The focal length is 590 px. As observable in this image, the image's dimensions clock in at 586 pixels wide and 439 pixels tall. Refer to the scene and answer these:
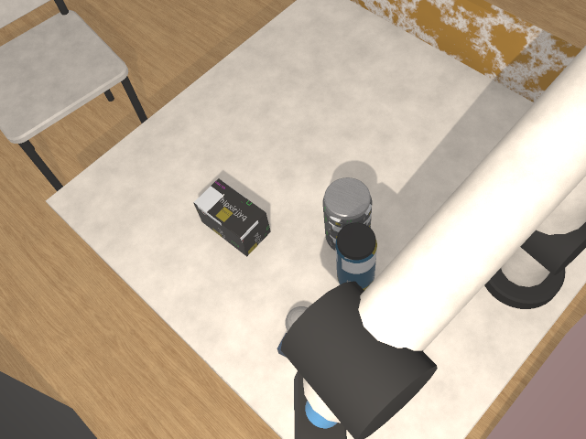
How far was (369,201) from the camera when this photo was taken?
3.274ft

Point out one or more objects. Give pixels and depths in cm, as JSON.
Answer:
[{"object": "jar", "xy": [356, 254], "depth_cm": 94.3}, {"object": "box", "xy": [233, 217], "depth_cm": 108.3}]

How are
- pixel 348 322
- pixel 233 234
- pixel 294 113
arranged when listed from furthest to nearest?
pixel 294 113 > pixel 233 234 > pixel 348 322

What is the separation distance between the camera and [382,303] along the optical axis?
0.550 meters

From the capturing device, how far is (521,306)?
40.09 inches

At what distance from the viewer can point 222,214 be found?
1088mm

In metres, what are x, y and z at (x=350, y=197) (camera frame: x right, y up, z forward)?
(0.097, 0.038, 1.004)

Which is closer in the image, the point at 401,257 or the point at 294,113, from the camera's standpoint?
the point at 401,257

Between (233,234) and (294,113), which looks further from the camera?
(294,113)

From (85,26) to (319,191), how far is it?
4.270 ft

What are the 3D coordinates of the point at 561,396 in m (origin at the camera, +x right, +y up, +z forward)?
(0.397, -0.262, 0.875)

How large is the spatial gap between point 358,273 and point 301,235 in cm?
18.3

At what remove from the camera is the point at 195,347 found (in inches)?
41.22

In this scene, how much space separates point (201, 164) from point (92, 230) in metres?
0.258

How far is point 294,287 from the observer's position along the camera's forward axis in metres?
1.087

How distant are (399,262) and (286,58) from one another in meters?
0.919

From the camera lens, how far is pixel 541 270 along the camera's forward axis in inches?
37.53

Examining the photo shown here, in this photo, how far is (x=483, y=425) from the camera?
172.7cm
